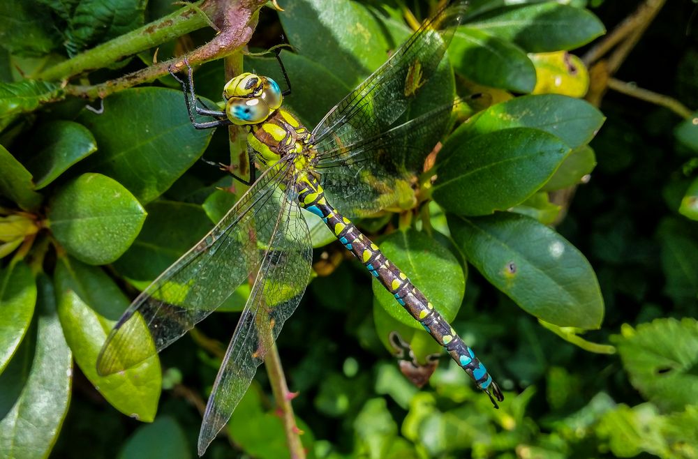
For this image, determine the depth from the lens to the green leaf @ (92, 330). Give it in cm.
17.5
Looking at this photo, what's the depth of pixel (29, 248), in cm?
18.2
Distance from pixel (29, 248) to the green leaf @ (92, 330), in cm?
2.3
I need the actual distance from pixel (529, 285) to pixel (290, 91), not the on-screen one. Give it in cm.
6.4
